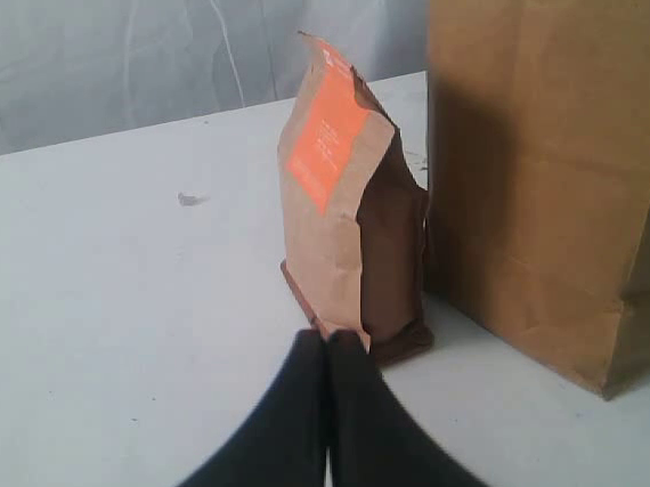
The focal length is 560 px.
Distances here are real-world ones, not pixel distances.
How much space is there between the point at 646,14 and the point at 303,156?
0.183m

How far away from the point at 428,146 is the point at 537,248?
0.276ft

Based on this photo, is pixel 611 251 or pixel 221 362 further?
pixel 221 362

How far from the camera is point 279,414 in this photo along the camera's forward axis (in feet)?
0.275

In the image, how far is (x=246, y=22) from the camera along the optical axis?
745 millimetres

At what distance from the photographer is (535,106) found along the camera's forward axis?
25.0 centimetres

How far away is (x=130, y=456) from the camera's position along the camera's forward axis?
30.8cm

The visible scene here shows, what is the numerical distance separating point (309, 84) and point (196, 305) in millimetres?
181

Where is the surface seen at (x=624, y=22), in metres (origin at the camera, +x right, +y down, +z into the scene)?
(0.110, -0.082, 0.207)

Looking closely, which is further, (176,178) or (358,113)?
(176,178)

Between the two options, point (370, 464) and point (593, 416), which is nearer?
point (370, 464)

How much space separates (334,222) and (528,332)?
13.0cm

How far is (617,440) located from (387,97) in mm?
512

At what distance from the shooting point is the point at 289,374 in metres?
0.096

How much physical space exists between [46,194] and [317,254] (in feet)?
1.307

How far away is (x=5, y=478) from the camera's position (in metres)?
0.304

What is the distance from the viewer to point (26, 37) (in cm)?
69.6

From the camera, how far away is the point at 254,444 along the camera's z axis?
76 mm

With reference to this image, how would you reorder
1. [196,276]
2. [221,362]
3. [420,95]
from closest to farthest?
[221,362], [196,276], [420,95]

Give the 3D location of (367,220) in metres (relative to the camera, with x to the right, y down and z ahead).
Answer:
(0.021, -0.011, 0.280)

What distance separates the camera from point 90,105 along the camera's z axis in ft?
2.490

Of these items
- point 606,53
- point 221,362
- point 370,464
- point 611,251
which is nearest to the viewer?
point 370,464

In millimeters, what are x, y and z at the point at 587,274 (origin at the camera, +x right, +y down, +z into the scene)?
(126, 15, 274)
